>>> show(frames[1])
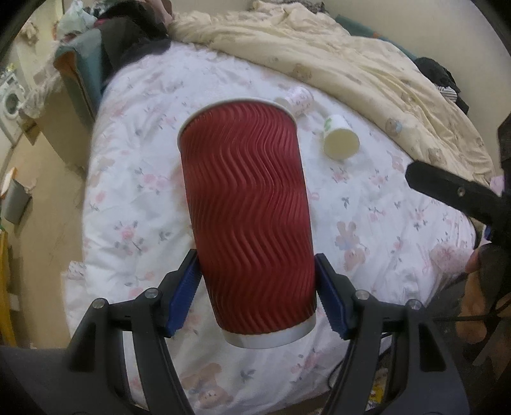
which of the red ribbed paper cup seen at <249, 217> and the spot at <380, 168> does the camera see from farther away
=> spot at <380, 168>
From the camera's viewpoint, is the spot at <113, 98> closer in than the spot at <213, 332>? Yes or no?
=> No.
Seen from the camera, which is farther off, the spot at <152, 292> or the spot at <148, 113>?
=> spot at <148, 113>
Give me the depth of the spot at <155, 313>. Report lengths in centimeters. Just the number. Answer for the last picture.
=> 6.4
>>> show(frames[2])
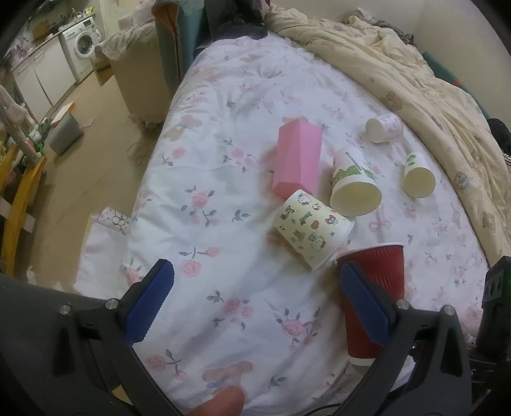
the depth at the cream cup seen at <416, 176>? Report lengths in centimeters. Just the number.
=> 26.8
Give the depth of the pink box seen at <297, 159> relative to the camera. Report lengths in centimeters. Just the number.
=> 23.0
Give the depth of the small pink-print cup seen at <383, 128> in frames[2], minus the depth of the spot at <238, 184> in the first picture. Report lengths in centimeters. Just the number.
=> 21.8
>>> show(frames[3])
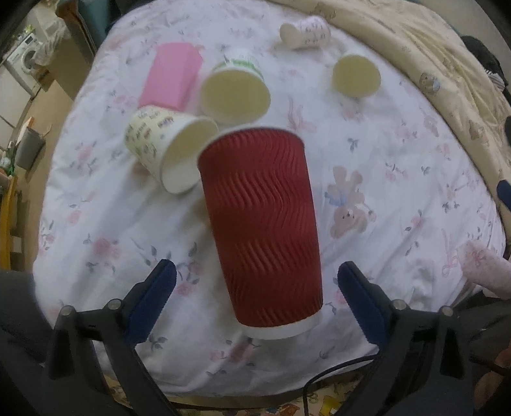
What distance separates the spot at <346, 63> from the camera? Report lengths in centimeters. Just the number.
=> 19.6
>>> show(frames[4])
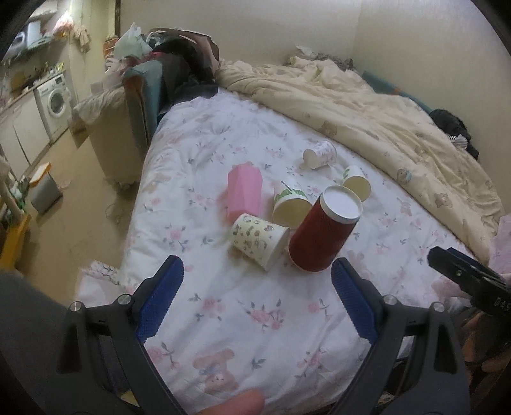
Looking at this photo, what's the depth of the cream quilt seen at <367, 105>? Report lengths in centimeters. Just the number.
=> 79.3
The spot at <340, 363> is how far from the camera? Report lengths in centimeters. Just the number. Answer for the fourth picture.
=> 18.3
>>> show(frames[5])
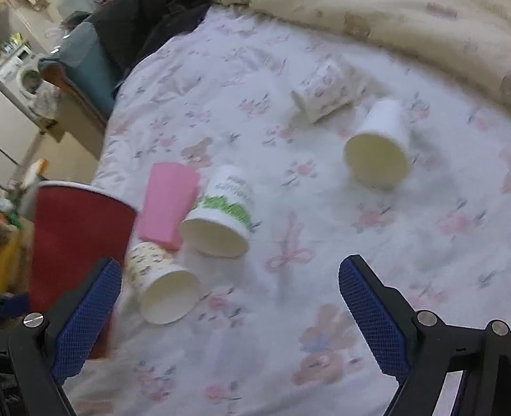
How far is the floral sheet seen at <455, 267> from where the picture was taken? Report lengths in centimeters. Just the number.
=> 21.8
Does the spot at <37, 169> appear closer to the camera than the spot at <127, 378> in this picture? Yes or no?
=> No.
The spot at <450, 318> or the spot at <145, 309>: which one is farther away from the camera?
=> spot at <145, 309>
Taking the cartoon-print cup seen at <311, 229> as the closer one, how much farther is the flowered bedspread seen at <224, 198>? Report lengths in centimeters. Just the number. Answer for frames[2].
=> 6.0
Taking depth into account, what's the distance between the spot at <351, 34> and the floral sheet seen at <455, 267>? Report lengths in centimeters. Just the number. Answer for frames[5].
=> 41.0
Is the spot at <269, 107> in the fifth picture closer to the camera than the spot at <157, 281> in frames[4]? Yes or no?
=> No.
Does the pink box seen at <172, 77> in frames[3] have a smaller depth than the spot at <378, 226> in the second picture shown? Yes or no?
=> Yes.
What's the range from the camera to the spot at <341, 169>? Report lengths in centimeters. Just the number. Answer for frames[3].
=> 19.9
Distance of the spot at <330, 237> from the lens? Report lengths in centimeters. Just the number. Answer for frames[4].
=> 23.7
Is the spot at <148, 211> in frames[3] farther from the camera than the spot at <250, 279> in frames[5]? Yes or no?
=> No.
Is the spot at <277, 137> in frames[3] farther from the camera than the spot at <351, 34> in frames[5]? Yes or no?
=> No.
